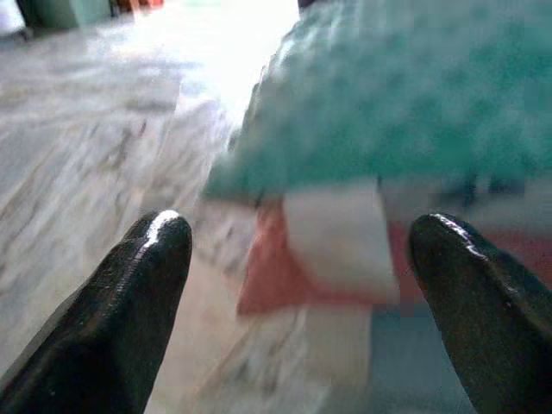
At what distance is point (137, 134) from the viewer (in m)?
1.069

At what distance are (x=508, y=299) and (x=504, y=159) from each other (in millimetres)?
134

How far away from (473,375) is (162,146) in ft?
3.410

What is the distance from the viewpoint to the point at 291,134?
7.12 inches

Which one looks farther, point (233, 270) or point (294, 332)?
point (233, 270)

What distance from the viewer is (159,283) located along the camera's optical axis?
7.8 cm

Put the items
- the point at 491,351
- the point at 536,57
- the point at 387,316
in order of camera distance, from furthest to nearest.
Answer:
the point at 387,316 → the point at 536,57 → the point at 491,351

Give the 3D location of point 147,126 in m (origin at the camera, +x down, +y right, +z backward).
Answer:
(-0.250, -0.415, -1.103)

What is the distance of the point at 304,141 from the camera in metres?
0.179

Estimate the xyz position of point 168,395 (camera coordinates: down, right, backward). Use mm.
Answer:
(283, -166, -522)

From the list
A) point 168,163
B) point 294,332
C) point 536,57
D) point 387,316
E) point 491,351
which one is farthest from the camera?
point 168,163

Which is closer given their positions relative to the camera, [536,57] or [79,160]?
[536,57]

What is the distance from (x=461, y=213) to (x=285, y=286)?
118mm

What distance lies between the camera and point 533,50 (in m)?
0.172

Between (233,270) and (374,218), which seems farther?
(233,270)

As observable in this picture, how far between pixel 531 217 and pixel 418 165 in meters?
0.076

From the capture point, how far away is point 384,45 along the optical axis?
190mm

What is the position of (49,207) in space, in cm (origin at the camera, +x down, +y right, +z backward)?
(0.4, -56.0, -85.0)

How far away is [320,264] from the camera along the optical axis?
182 millimetres

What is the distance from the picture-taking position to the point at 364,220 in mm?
173

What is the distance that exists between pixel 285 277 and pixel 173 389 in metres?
0.406

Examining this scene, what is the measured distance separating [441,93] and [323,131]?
61mm

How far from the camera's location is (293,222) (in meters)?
0.180
